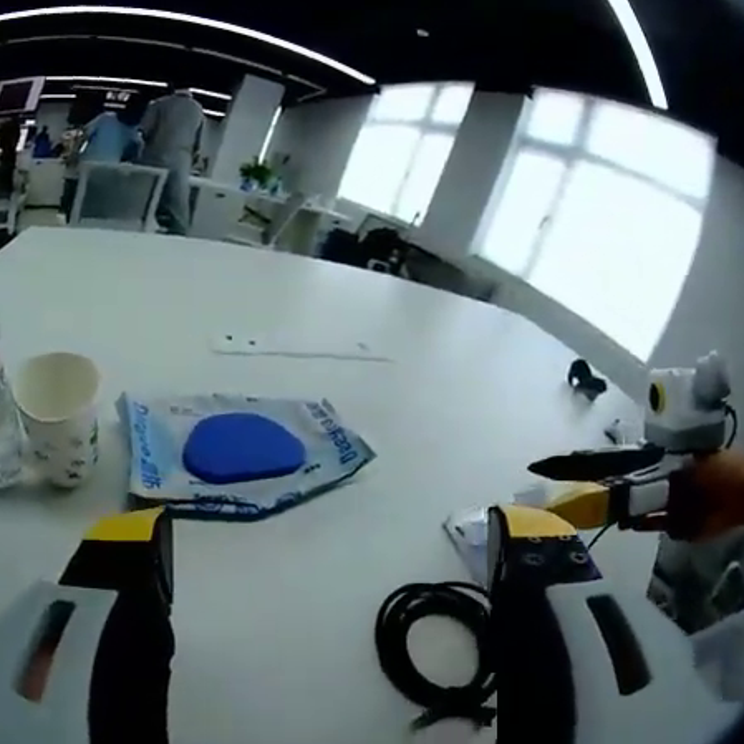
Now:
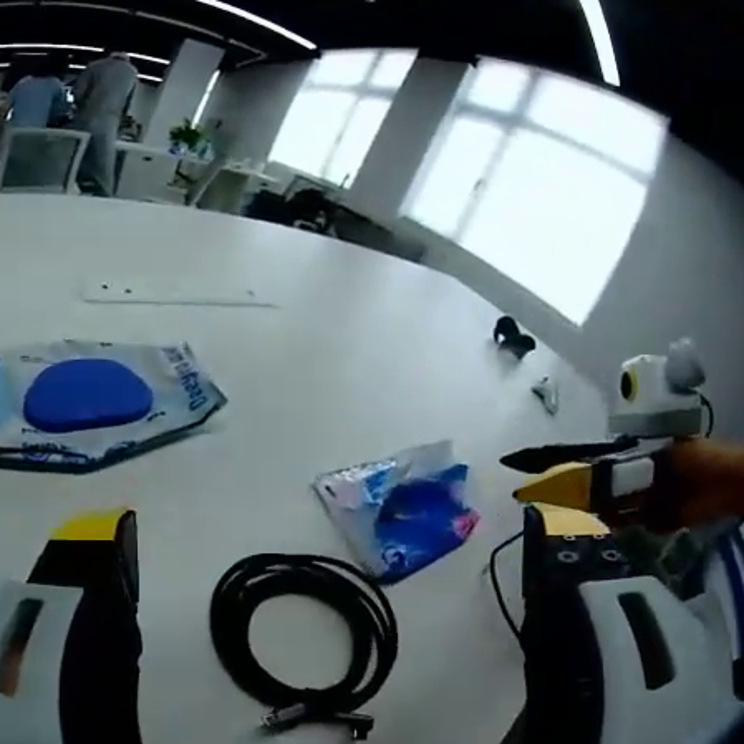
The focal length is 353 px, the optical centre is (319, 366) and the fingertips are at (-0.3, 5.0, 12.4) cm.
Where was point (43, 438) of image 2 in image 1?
[212, 489]
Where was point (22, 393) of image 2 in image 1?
[180, 446]
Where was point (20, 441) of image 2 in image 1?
[191, 493]
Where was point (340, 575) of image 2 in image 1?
[472, 598]
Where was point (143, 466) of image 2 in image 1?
[304, 513]
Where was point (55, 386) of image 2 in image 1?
[213, 440]
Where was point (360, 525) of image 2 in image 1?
[482, 558]
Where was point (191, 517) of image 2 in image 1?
[353, 556]
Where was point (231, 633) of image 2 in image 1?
[393, 648]
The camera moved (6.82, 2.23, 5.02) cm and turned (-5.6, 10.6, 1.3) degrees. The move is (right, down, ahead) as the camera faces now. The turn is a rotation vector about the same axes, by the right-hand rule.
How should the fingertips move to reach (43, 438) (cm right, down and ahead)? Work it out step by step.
In image 1: (212, 489)
Lens distortion: too large to triangulate
Depth by eye ≈ 18.8 cm
Right of the camera ≈ -19.4 cm
Down from the camera ≈ 5.0 cm
From the fingertips = (right, down, depth) - fingertips = (-19.4, 5.0, 18.8) - (-0.3, 5.0, 12.4) = (-19.1, 0.0, 6.4) cm
Between the fingers? no
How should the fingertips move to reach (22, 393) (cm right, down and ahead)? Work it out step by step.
In image 1: (180, 446)
Lens distortion: too large to triangulate
Depth by eye ≈ 20.0 cm
Right of the camera ≈ -23.1 cm
Down from the camera ≈ 2.1 cm
From the fingertips = (right, down, depth) - fingertips = (-23.1, 2.1, 20.0) - (-0.3, 5.0, 12.4) = (-22.8, -2.9, 7.6) cm
Between the fingers? no
